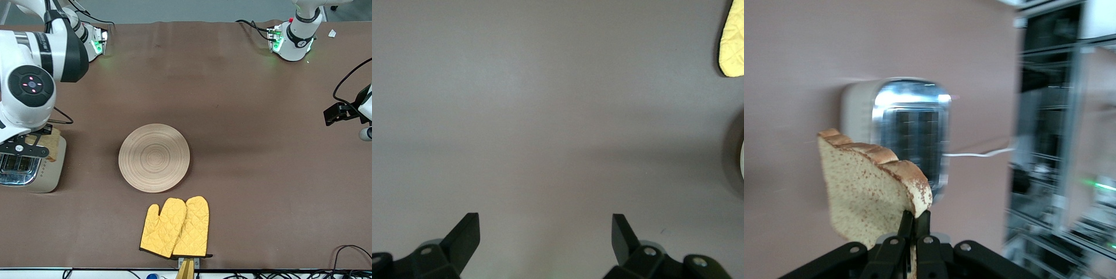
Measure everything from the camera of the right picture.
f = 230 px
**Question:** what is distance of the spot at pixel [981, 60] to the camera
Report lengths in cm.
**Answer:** 73.9 cm.

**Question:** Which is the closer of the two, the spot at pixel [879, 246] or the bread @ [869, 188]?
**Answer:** The spot at pixel [879, 246].

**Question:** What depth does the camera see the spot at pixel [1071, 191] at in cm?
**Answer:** 146.2 cm.

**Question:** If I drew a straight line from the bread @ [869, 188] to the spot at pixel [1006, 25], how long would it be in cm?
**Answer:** 81.6 cm.

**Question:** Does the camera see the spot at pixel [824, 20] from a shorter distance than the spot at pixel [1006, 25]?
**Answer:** Yep.

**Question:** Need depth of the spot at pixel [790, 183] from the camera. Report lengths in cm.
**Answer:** 44.9 cm.

